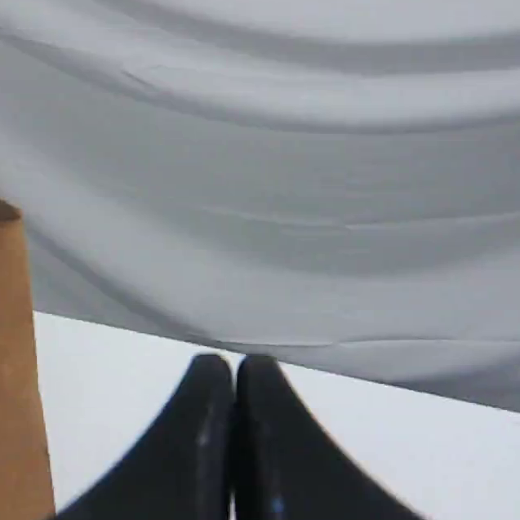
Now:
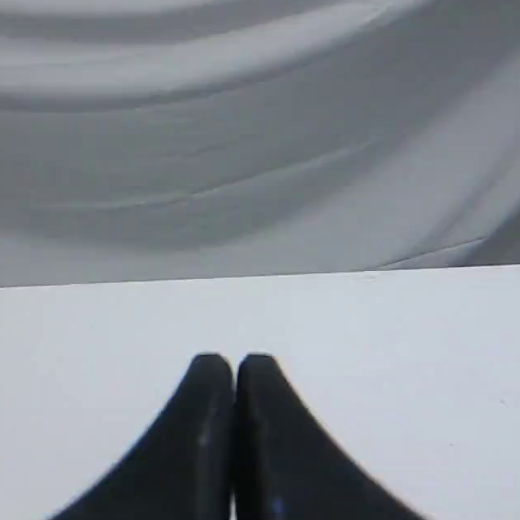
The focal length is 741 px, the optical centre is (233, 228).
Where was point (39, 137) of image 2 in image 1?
[207, 143]
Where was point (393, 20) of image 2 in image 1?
out of view
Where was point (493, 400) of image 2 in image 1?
out of view
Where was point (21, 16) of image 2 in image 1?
[216, 26]
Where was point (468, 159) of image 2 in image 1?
out of view
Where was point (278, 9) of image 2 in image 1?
[486, 63]
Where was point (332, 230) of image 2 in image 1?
[484, 293]
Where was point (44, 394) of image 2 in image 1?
hidden
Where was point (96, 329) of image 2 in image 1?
hidden
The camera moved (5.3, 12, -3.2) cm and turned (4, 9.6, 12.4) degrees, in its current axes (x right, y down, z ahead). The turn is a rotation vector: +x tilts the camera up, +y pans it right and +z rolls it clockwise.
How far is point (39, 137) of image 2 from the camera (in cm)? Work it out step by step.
In image 1: (207, 143)
Lens distortion: small
With the camera's turn undone = (207, 143) rotated by (-4, -9.6, -12.4) degrees = (70, 215)
Disparity in y = 215 - 137 = 78 px
Pixels from centre = 215 - 228 = -13 px
Depth = (focal length · move down - pixels from centre · move ahead) / disparity = (741 · 12 - (-13) · (-3.2)) / 78 = (8892 - 41.6) / 78 = 8850.4 / 78 = 113.5 cm
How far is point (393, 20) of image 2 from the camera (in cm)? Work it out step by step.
In image 1: out of view, so can't triangulate
Estimated depth ≈ 111.3 cm
